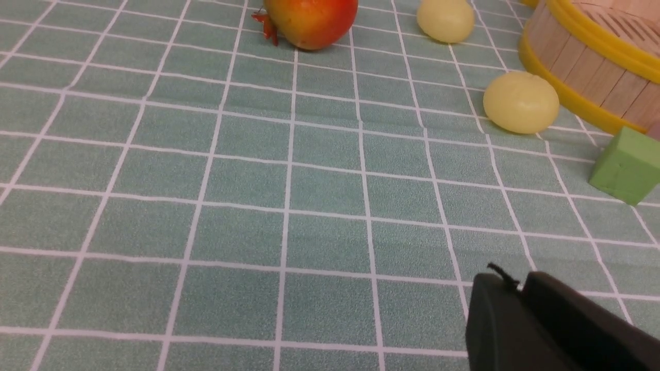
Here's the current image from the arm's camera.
- quick q: the surface at <335, 43> under 73 cm from the cam?
= Yes
- What is the true 3D distance from the surface at <635, 161> to the surface at <425, 140> in cm?
= 13.4
- Estimate how far from the lens the surface at <444, 288> is. Measure in cm.
= 24.5
- How far does the camera sit from the surface at <45, 63> in cm?
= 30.9
- Length of the straight line joining the surface at <335, 43> and the surface at <223, 340> in cm?
= 27.5
- Please determine how far apart the surface at <444, 288> and the surface at <45, 63> are. Measure in cm.
= 29.0
- Determine whether the surface at <124, 207> is positioned farther from the camera than the surface at <635, 161>.
= No
- Can you tell how far the surface at <223, 340> is from the camera in cm?
= 20.5
